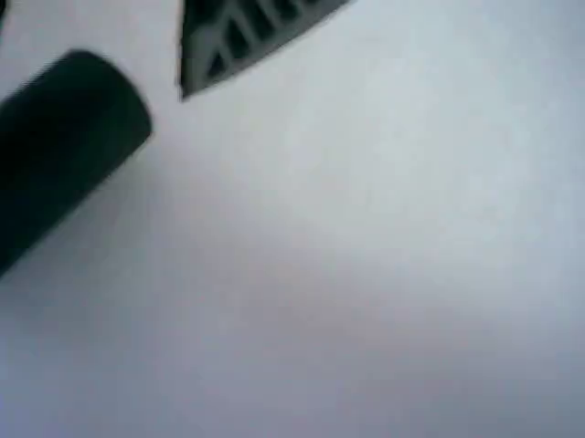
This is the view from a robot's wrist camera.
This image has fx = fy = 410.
How far does the camera sit from the spot at (142, 154)?
16.8 cm
